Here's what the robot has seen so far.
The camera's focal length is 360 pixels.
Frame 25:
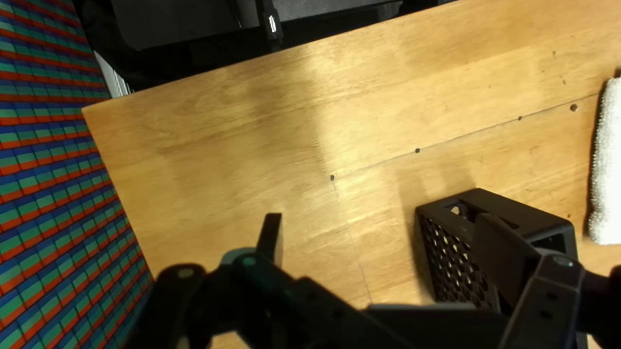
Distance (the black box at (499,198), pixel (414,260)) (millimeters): 118
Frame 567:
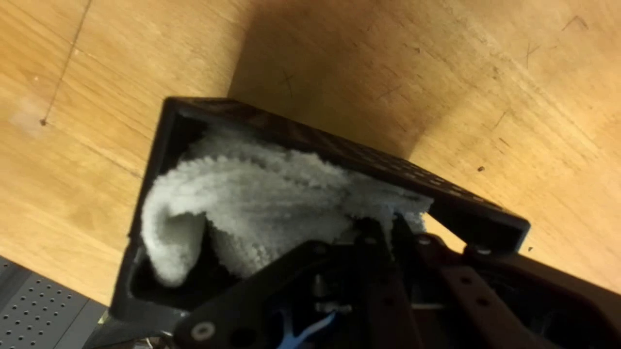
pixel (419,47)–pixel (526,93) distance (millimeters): 79
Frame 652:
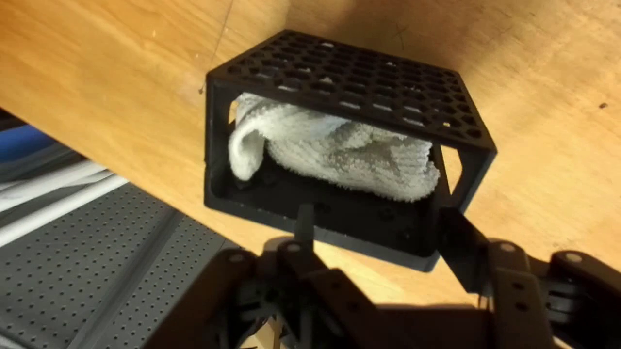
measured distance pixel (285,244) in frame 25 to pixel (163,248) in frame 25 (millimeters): 131
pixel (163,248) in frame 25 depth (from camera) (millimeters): 387
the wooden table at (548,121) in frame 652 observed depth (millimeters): 267
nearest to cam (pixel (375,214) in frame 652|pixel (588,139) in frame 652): pixel (375,214) in frame 652
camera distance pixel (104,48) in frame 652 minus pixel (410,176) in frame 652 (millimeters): 122
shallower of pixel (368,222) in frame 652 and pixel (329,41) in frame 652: pixel (368,222) in frame 652
